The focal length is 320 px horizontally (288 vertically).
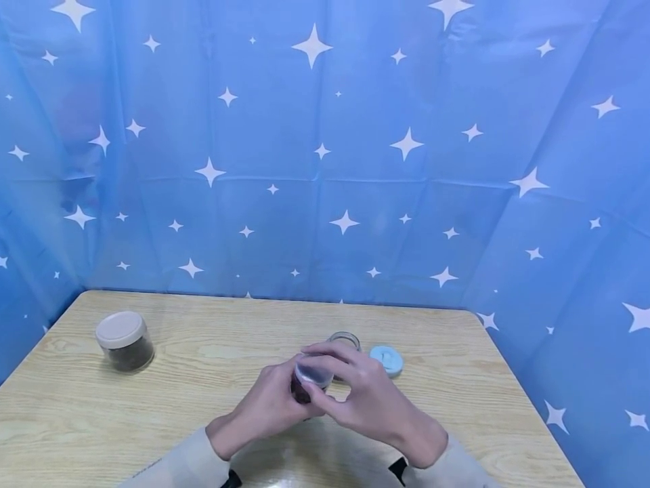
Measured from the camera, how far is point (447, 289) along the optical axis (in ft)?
2.682

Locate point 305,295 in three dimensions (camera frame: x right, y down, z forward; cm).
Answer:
(-5.0, 14.4, 80.4)

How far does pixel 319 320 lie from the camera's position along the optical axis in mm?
763

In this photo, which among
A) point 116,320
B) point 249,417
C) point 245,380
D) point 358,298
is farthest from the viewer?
point 358,298

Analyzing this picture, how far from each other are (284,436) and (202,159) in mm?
565

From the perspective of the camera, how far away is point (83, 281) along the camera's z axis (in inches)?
28.37

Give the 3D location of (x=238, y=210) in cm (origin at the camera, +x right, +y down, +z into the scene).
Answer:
(-18.3, -7.9, 65.9)

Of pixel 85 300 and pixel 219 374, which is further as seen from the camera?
pixel 85 300

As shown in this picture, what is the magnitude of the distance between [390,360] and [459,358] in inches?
6.55

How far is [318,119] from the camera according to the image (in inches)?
22.72

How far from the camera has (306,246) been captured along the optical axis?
0.725 m

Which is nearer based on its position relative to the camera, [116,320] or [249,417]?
[249,417]

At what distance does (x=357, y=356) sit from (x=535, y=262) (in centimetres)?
48.3

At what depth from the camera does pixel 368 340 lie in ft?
2.362

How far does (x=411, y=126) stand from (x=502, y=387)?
1.906ft

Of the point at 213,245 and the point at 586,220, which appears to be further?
the point at 213,245

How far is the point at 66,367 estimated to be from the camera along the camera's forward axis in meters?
0.560

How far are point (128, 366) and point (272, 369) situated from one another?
31.2 centimetres

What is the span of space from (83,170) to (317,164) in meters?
0.479

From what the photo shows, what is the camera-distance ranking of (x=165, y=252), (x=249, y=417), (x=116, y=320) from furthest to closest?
(x=165, y=252) > (x=116, y=320) > (x=249, y=417)

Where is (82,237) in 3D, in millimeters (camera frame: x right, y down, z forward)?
(-549, -17, 658)

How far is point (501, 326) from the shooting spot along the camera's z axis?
787mm

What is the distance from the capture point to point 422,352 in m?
0.720
